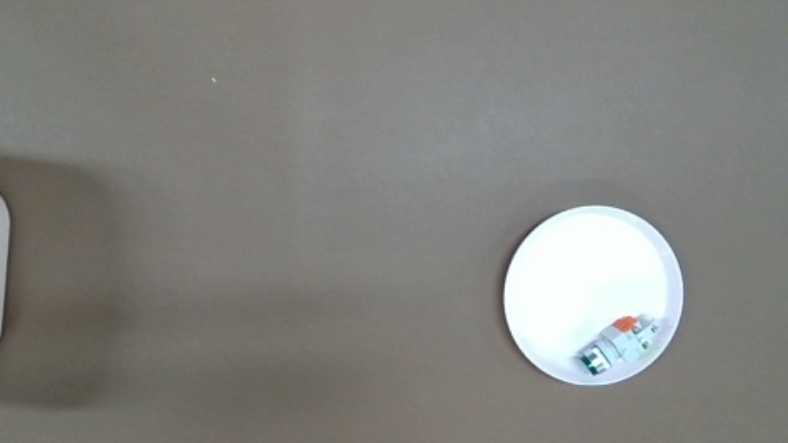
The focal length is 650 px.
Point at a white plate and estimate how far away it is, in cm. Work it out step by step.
Location: (593, 265)
Edge pixels: (503, 296), (682, 296)
Apparent size = 682 - 503 = 179 px
Real size ≈ 18.3 cm
Distance from the camera = focal length * real size / apparent size = 650 * 18.3 / 179 = 66.5 cm
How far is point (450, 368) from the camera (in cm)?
67.4
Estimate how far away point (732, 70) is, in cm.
66.1
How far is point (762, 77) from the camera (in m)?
0.662
